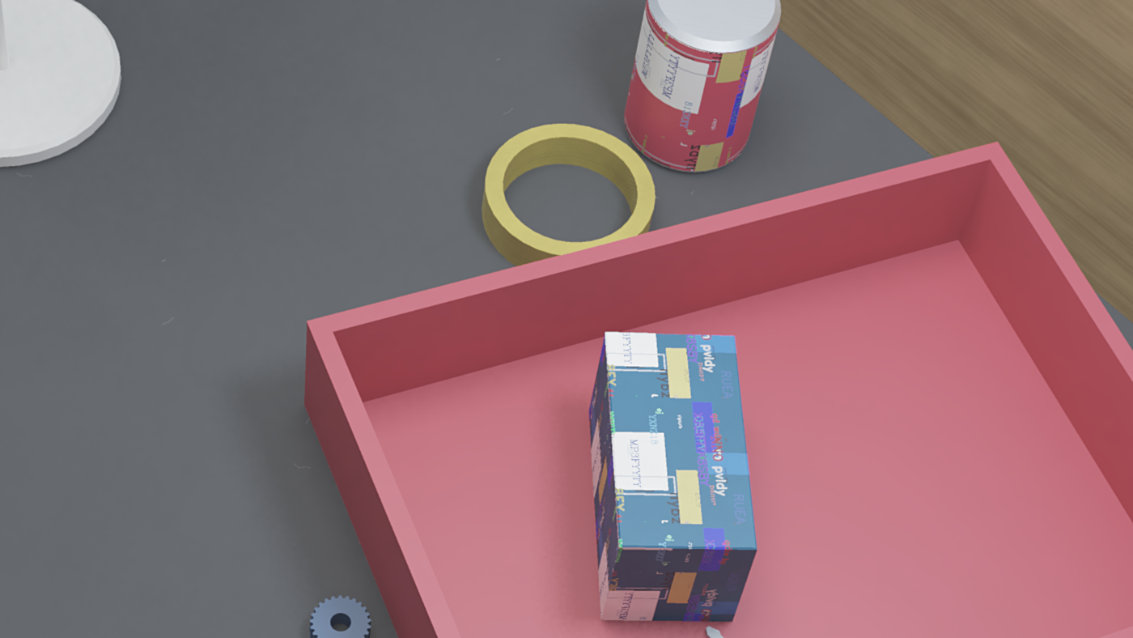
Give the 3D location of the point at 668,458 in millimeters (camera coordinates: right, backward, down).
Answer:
(50, -1130, 68)

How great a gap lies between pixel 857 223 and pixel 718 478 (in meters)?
0.21

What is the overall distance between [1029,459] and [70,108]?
1.852 feet

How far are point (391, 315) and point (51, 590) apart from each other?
8.46 inches

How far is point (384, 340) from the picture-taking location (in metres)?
1.18

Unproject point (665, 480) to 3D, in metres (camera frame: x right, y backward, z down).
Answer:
(0.048, -1.123, 0.078)

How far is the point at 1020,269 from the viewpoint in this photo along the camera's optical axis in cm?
126.9

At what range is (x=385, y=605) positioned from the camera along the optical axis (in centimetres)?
115.1

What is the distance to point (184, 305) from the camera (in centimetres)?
124.6

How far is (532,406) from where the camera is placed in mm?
1228

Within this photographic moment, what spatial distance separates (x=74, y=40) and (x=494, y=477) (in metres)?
0.37

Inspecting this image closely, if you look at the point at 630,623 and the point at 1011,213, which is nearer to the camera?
the point at 630,623

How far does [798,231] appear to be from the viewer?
125.2 cm

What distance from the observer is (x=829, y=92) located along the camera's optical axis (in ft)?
4.56

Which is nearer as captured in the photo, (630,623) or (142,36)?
(630,623)

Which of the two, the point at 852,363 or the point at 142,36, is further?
the point at 142,36

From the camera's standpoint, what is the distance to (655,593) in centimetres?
113.7
